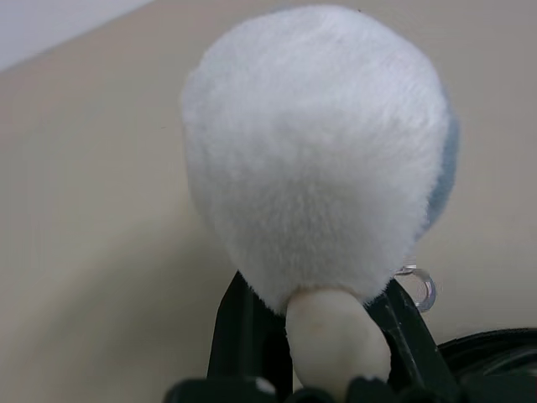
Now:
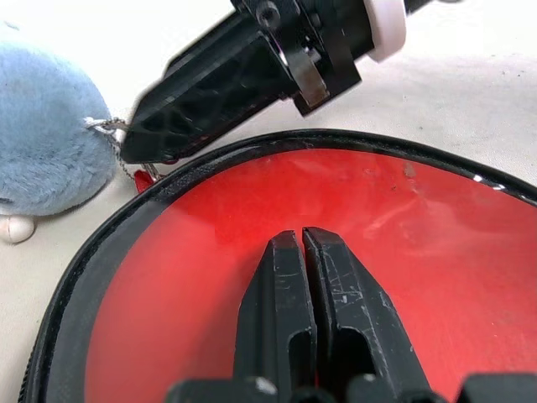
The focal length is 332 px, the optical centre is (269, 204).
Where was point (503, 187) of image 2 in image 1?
out of view
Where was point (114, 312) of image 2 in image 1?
out of view
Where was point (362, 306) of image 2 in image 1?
on the gripper
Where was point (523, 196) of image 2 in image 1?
out of view
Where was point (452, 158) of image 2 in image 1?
out of view
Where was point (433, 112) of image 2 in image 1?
out of view
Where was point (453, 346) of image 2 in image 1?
out of view
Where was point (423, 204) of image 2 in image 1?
out of view
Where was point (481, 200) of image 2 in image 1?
out of view
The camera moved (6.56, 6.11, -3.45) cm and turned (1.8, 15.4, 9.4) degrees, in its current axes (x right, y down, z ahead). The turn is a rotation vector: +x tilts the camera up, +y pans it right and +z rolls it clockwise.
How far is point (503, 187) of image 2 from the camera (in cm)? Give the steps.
Match in image 1: out of view, so can't triangulate
Estimated depth ≈ 12.7 cm
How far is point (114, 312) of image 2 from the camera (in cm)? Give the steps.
Match in image 1: out of view, so can't triangulate
Estimated depth ≈ 9.9 cm
